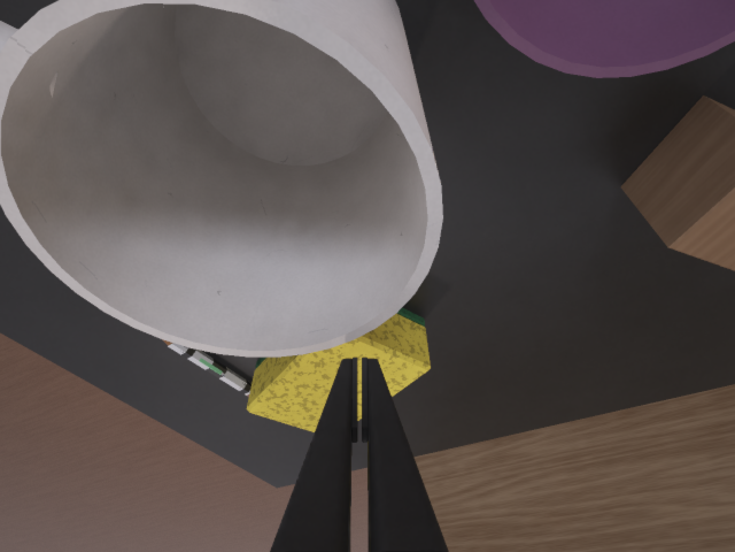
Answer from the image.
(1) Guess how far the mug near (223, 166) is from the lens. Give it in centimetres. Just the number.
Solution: 16.4
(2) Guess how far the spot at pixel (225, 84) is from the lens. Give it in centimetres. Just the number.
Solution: 16.1
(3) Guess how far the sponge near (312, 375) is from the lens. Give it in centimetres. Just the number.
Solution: 23.7
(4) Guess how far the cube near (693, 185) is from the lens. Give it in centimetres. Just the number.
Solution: 16.3
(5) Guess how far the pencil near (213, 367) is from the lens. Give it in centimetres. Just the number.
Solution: 28.3
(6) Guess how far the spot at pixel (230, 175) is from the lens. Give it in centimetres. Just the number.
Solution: 16.4
